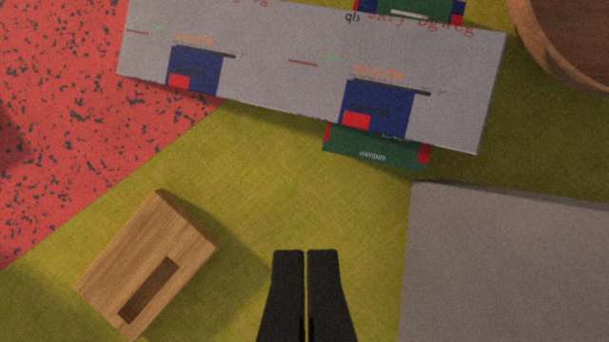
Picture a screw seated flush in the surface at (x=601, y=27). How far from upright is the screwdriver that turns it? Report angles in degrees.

0 degrees

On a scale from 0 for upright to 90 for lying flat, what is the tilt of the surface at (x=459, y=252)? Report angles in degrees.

48 degrees

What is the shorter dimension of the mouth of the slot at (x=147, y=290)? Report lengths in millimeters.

11 millimetres

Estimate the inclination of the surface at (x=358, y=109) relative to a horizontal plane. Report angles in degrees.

15 degrees

